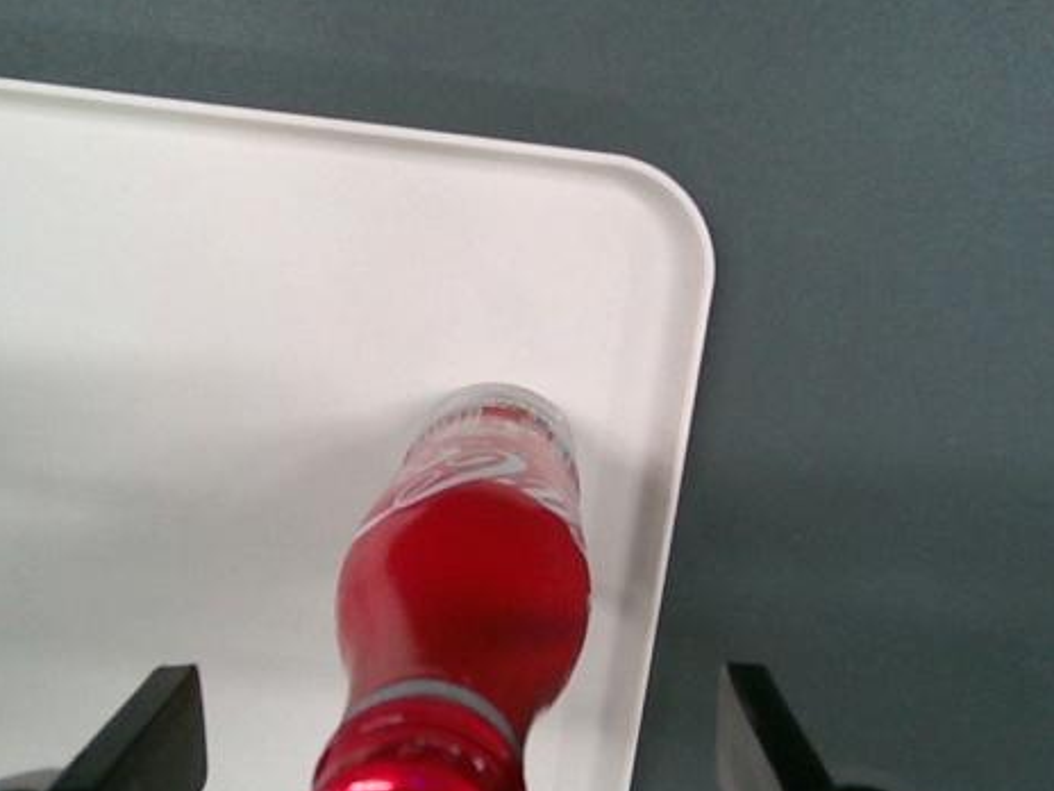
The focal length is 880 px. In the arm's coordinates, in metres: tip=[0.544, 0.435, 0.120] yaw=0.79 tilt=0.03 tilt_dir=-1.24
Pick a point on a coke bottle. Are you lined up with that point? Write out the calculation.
Coke bottle: at (466, 605)
Spot straight below the gripper: (453, 681)
Gap right in the picture ~ 0.004 m
Gap up in the picture ~ 0.016 m
Picture right, in the arm's axes = (cos(yaw), sin(yaw)) = (cos(0.79), sin(0.79)) = (0.704, 0.710)
Picture up, in the arm's axes = (-sin(yaw), cos(yaw)) = (-0.710, 0.704)
Move = gap right * picture right + gap up * picture up = 0.004 * (0.704, 0.710) + 0.016 * (-0.710, 0.704) = (-0.009, 0.014) m
Target = tip + move = (0.544, 0.435) + (-0.009, 0.014) = (0.535, 0.449) m
Length of the move = sqrt((-0.009)**2 + 0.014**2) = 0.017 m
Lined up (within 0.02 m)? 0.017 < 0.02, so yes
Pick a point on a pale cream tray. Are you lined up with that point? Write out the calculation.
Pale cream tray: at (112, 292)
Spot straight below the gripper: (453, 681)
Gap right in the picture ~ -0.120 m
Gap up in the picture ~ 0.064 m
Picture right, in the arm's axes = (cos(yaw), sin(yaw)) = (cos(0.79), sin(0.79)) = (0.704, 0.710)
Picture up, in the arm's axes = (-sin(yaw), cos(yaw)) = (-0.710, 0.704)
Move = gap right * picture right + gap up * picture up = -0.120 * (0.704, 0.710) + 0.064 * (-0.710, 0.704) = (-0.130, -0.040) m
Target = tip + move = (0.544, 0.435) + (-0.130, -0.040) = (0.414, 0.395) m
Length of the move = sqrt((-0.130)**2 + (-0.040)**2) = 0.136 m
Lined up (within 0.02 m)? 0.136 >= 0.02, so no
